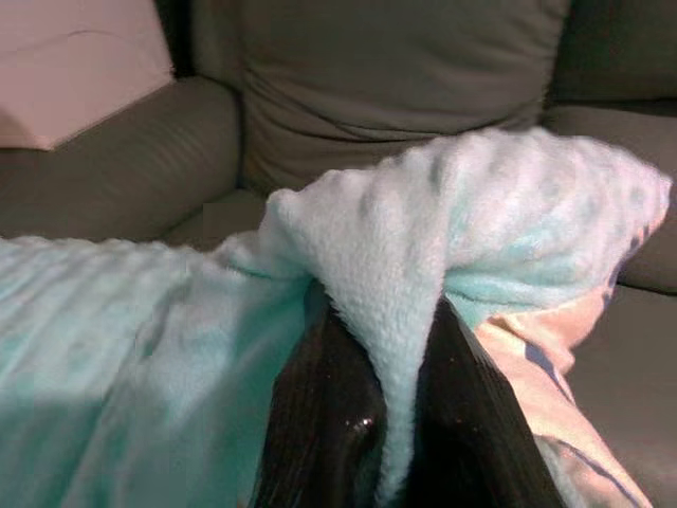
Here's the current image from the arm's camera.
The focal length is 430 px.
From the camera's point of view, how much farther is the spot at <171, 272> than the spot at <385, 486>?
Around 10.0 centimeters, I think.
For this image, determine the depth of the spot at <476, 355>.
6.7 centimeters.
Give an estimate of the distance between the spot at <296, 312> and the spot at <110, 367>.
Somewhere around 6.5 centimeters.
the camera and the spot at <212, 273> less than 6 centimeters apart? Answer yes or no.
no
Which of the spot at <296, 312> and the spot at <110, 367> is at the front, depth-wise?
the spot at <296, 312>
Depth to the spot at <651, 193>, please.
13.9 centimeters.
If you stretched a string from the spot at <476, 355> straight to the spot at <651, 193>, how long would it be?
11.3 centimeters
